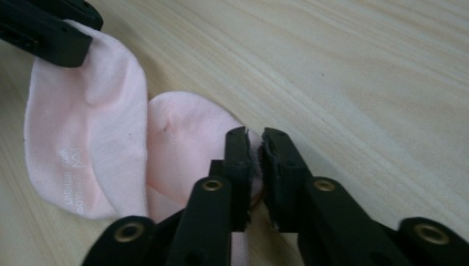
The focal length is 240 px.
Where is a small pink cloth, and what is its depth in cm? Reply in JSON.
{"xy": [117, 163], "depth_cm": 9.7}
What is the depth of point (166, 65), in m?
0.147
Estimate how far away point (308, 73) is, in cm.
12.6
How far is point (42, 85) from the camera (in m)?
0.112
